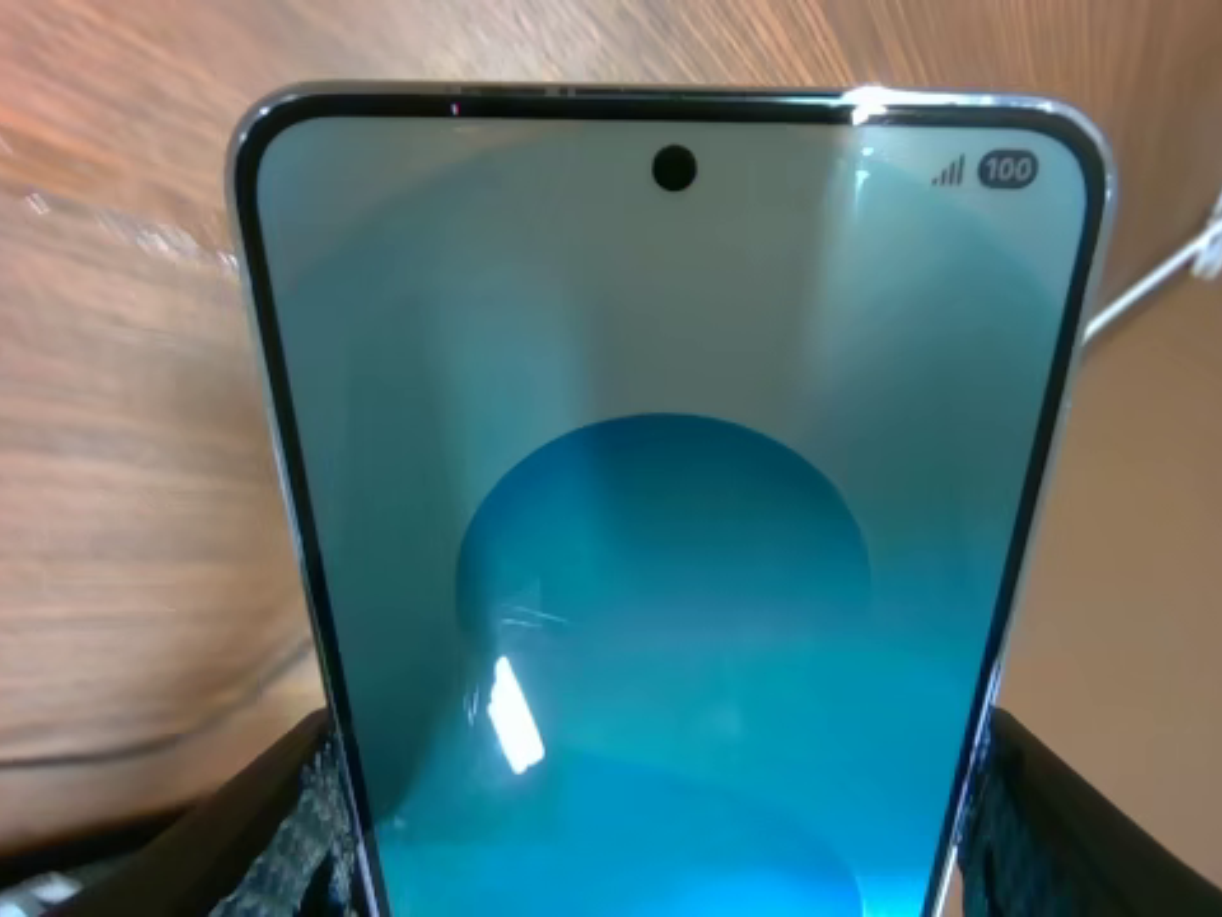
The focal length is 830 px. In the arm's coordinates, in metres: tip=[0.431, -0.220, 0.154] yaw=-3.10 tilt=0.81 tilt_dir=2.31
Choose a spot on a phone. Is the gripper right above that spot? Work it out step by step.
Phone: at (668, 322)
Spot straight below the gripper: (657, 753)
Offset right in the image ≈ 0.014 m
Offset up in the image ≈ 0.047 m
Image right, in the arm's axes = (cos(yaw), sin(yaw)) = (cos(-3.10), sin(-3.10)) = (-0.999, -0.042)
Image up, in the arm's axes = (-sin(yaw), cos(yaw)) = (0.042, -0.999)
Move = offset right * image right + offset up * image up = 0.014 * (-0.999, -0.042) + 0.047 * (0.042, -0.999) = (-0.012, -0.048) m
Goal = tip + move = (0.431, -0.220) + (-0.012, -0.048) = (0.419, -0.268) m
Distance to move = sqrt((-0.012)^2 + (-0.048)^2) = 0.049 m
Lined up (within 0.02 m)? 0.049 >= 0.02, so no
